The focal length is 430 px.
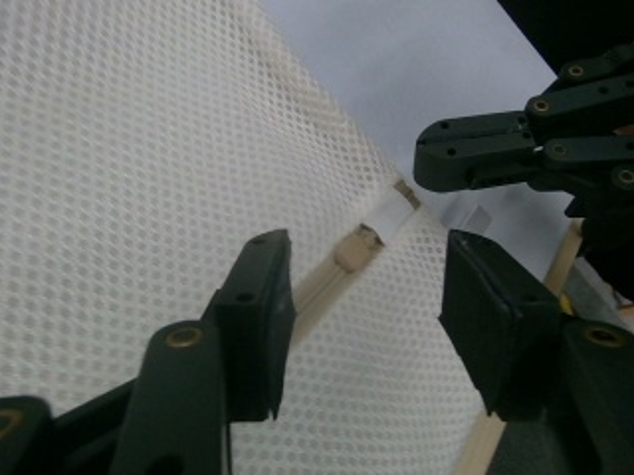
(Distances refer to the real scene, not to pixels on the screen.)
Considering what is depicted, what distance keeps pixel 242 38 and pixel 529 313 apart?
0.16m

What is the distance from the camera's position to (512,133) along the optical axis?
0.17m

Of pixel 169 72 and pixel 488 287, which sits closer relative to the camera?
pixel 488 287

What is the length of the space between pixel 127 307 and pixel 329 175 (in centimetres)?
9.0

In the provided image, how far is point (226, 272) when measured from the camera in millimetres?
141

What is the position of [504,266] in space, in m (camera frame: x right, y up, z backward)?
(0.036, -0.006, -0.082)

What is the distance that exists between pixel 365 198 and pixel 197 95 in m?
0.08

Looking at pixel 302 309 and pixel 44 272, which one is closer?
pixel 44 272

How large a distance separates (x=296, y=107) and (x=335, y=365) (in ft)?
0.35

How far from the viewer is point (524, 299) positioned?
6.9 centimetres

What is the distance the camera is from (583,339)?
64 mm

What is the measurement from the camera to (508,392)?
6.9 centimetres

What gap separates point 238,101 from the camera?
0.552ft

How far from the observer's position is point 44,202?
12.4 centimetres

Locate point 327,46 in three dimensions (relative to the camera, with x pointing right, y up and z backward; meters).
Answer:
(0.006, 0.094, -0.211)

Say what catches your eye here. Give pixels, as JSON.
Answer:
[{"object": "mesh", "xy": [105, 149]}]

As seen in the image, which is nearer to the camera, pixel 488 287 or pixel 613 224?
pixel 488 287

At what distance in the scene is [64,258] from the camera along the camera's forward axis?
0.397 ft
